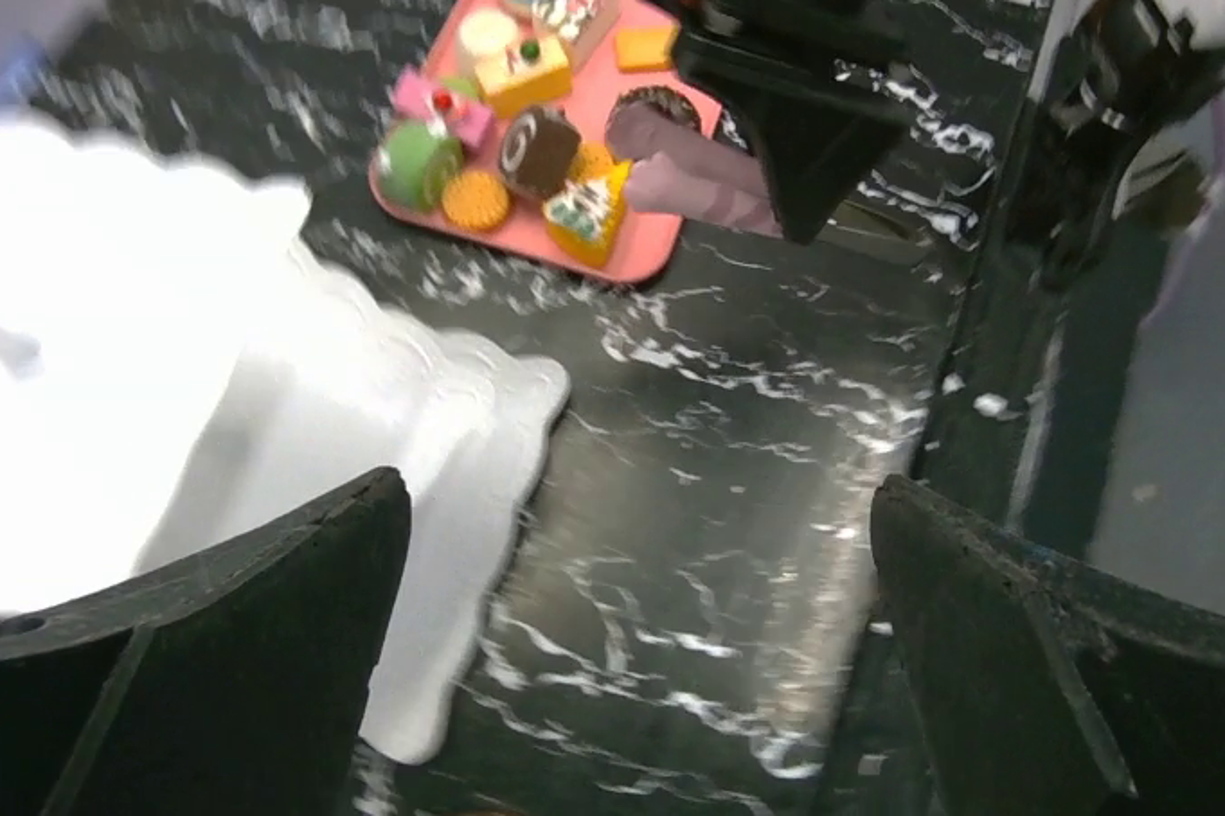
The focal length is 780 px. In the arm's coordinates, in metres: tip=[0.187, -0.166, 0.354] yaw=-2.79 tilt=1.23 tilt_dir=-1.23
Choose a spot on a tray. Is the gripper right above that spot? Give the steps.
Tray: at (634, 268)
Where the gripper would land: (627, 615)
Offset right in the picture ≈ 0.002 m
Offset up in the picture ≈ 0.231 m
Picture right, in the arm's axes = (cos(yaw), sin(yaw)) = (cos(-2.79), sin(-2.79)) = (-0.939, -0.344)
Picture up, in the arm's axes = (-sin(yaw), cos(yaw)) = (0.344, -0.939)
Move = offset right · picture right + offset up · picture up = 0.002 · (-0.939, -0.344) + 0.231 · (0.344, -0.939) = (0.078, -0.218) m
Goal = tip + move = (0.187, -0.166) + (0.078, -0.218) = (0.265, -0.384) m
Distance to move = √(0.078² + (-0.218)²) = 0.232 m
Lined up (within 0.02 m)? 0.232 ≥ 0.02, so no
